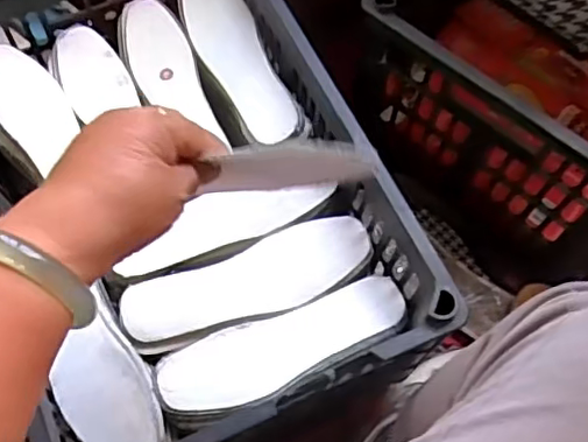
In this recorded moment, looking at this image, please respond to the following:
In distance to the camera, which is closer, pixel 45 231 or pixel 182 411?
pixel 45 231

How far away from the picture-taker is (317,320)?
2.024 feet

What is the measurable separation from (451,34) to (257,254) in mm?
452

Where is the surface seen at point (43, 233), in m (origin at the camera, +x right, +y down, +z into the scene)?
(-0.115, 0.006, 0.303)

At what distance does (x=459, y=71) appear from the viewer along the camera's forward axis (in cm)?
67.3

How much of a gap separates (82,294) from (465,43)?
723 millimetres

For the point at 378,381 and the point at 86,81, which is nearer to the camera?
the point at 86,81

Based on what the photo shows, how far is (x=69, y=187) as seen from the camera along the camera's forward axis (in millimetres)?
315

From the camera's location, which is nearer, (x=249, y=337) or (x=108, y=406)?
(x=108, y=406)

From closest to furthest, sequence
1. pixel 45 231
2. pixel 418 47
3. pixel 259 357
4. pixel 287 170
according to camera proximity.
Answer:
pixel 45 231, pixel 287 170, pixel 259 357, pixel 418 47

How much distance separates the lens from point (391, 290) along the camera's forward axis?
622 mm

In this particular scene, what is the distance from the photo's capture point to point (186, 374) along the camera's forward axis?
0.583m

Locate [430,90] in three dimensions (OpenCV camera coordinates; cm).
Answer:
(14.2, -13.6, 71.8)

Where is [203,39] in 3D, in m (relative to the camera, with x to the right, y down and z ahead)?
(-0.098, -0.195, 0.720)

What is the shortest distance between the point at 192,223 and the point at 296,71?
7.18 inches

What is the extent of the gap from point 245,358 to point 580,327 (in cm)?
30.9

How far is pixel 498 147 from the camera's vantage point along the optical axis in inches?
28.50

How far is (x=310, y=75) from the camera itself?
2.127 feet

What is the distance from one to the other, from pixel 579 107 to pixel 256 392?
0.569 meters

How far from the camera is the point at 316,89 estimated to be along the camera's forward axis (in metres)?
0.646

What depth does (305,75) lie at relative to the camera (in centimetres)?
65.5

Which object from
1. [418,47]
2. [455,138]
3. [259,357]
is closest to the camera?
[259,357]

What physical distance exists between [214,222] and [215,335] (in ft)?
0.361
